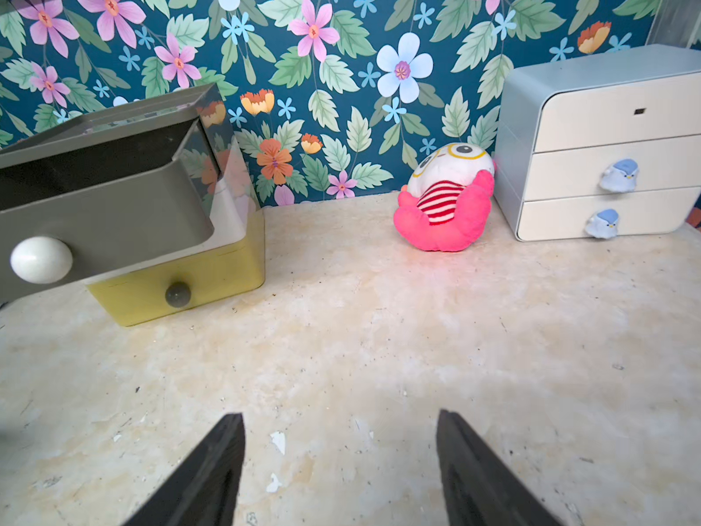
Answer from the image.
The way the white knob @ (41, 257) must go, vertically in the frame, to land at the white drawer @ (671, 96) is up.
Relative to the white knob @ (41, 257), the white drawer @ (671, 96) is on the right in the image.
